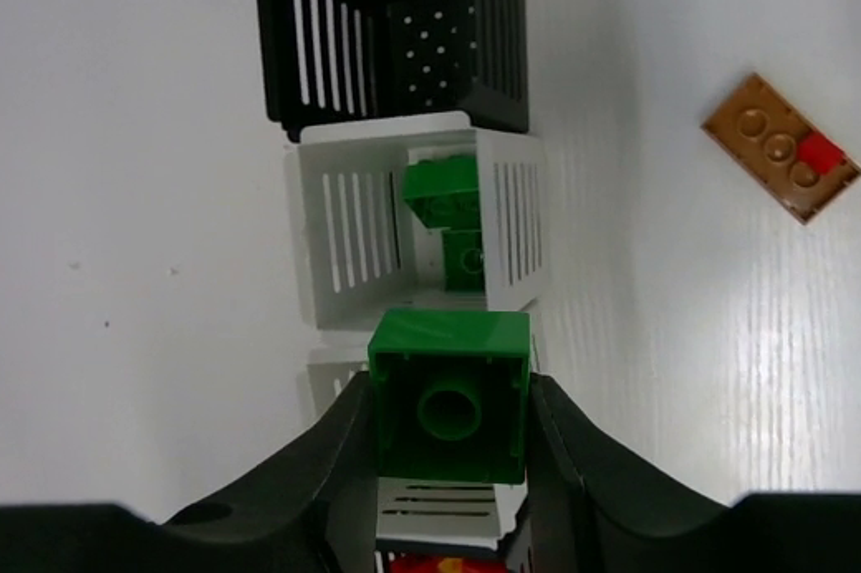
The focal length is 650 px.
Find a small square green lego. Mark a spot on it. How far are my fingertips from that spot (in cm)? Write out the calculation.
Where the fingertips would meet: pixel (455, 387), depth ≈ 14.9 cm
Small square green lego: pixel (449, 371), depth ≈ 13.6 cm
Forward = object depth − fingertip depth = 13.6 − 14.9 = -1.3 cm
Right of the fingertips ≈ -0.1 cm
Down from the fingertips ≈ -0.5 cm
Straight-line distance = √(forward² + right² + down²) = √((-1.3)² + (-0.1)² + (-0.5)²) = 1.4 cm
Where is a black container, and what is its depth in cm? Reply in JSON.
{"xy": [391, 4], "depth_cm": 33.4}
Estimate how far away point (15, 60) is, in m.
0.426
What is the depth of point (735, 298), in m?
0.307
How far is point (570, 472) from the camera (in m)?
0.089
